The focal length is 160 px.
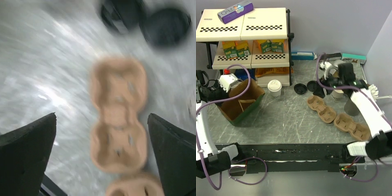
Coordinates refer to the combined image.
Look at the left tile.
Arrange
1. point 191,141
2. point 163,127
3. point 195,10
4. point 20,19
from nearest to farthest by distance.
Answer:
point 191,141, point 163,127, point 195,10, point 20,19

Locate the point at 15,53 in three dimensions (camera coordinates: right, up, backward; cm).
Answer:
(-18.7, 10.2, -37.2)

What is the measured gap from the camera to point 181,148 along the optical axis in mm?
79

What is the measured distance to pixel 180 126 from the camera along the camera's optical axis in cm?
30.9

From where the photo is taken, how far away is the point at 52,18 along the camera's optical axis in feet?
1.16

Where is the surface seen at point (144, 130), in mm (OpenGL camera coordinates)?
(84, -58, -286)

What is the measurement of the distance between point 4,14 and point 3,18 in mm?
10

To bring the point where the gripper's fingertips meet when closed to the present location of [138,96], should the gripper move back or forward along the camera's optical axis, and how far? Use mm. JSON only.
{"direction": "forward", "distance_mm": 150}

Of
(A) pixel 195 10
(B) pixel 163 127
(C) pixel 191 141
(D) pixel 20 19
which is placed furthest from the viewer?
(D) pixel 20 19

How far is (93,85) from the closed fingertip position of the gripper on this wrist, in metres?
0.16

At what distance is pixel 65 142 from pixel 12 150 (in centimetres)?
28.2

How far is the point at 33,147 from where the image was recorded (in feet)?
0.34

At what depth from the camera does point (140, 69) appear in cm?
29.0

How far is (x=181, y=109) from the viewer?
30.8 cm

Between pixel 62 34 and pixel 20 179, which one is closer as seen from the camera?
pixel 20 179

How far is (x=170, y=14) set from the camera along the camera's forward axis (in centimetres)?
30.1

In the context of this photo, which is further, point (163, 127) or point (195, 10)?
point (195, 10)

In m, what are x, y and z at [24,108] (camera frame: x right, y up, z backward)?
(-0.164, -0.023, -0.371)

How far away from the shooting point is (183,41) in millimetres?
300

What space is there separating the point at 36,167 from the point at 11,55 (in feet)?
1.11

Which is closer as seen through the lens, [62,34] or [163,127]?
[163,127]

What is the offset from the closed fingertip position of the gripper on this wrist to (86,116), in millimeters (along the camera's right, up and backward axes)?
(-28, -22, -195)

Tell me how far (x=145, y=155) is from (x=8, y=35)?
0.39m

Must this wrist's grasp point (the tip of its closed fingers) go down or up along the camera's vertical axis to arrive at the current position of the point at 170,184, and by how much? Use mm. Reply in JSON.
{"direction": "down", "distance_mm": 35}

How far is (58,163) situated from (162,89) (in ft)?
0.90

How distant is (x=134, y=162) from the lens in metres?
0.29

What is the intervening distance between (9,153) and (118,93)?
0.873 ft
